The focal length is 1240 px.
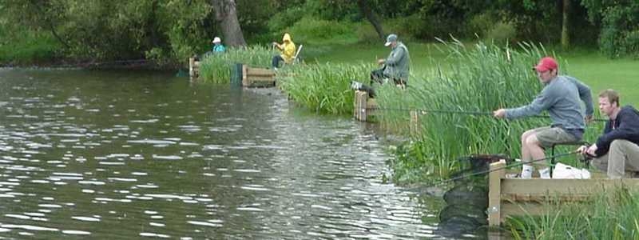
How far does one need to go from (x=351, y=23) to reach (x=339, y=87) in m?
31.2

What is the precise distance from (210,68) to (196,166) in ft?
70.1

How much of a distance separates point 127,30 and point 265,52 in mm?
13111

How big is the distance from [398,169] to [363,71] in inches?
400

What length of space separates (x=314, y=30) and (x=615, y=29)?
19530mm

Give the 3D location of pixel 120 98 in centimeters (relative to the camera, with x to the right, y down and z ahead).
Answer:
(-485, -52, 3025)

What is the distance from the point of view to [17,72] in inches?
1799

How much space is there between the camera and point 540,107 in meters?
12.3

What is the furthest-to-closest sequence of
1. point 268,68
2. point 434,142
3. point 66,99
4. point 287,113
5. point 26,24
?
1. point 26,24
2. point 268,68
3. point 66,99
4. point 287,113
5. point 434,142

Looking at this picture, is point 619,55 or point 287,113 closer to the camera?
point 287,113

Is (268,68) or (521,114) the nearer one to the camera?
(521,114)

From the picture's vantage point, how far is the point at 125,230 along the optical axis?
38.0 ft

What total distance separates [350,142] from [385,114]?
124 centimetres

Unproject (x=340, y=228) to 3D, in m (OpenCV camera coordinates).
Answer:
(0.20, 1.03, 11.78)

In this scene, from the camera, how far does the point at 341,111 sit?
24688 millimetres

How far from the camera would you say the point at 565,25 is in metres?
42.0

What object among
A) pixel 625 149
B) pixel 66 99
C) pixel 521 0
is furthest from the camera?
pixel 521 0

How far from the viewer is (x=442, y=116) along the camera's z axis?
1405 centimetres

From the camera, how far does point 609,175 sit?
11.3m

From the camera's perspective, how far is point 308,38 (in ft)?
178

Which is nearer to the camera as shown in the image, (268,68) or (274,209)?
(274,209)

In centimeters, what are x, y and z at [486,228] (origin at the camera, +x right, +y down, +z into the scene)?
(157, 102, 1166)

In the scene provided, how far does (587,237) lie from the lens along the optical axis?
9.53m
